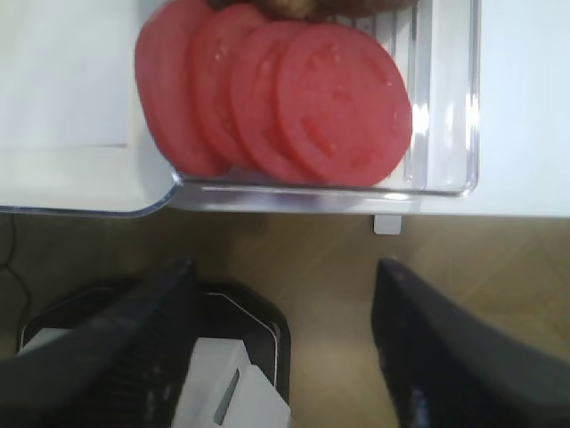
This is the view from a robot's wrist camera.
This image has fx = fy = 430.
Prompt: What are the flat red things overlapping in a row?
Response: Tomato slices

Prompt: Estimate how far from the lens the point at 121,110 is. Roughly is fine.
Response: 24 centimetres.

Prompt: does the point at 12,390 exceed 7.8 centimetres in distance from the camera
Response: no

Prompt: how far away is the tomato slices @ 281,99 from the camera in this shot
Roughly is fine.
Response: The camera is 19 centimetres from the tomato slices @ 281,99.

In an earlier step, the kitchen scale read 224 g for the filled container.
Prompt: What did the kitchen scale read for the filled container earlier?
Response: 224 g

Prompt: Is the camera closer to the point at 12,378 than to the point at 305,41?
Response: yes

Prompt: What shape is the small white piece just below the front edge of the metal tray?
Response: Roughly square

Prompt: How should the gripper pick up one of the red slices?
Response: Gently, with a light grip

